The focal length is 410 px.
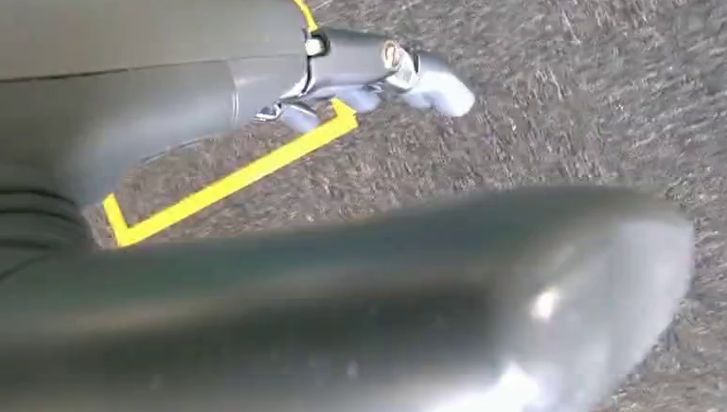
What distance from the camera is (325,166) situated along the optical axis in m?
0.82

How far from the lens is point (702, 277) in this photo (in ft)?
2.20

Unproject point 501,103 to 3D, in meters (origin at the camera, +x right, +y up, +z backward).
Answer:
(0.246, 0.183, -0.744)

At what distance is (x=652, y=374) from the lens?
2.248 ft

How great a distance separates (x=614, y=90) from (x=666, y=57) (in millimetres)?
91

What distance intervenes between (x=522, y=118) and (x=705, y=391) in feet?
1.75

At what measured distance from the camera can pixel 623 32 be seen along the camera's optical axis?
0.70m

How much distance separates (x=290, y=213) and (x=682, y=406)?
75.6 centimetres

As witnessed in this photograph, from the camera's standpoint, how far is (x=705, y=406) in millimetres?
669

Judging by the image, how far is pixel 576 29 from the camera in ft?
2.35

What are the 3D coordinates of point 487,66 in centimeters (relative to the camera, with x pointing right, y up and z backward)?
(22.5, 25.2, -75.0)

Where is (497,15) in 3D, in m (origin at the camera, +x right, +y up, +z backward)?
(0.241, 0.343, -0.747)

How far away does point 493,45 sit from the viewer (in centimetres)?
74.8

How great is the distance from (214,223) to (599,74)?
31.00 inches

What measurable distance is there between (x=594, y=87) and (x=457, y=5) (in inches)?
11.11

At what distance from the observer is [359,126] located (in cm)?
79.9

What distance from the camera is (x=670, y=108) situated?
0.68 m

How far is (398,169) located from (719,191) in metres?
0.52
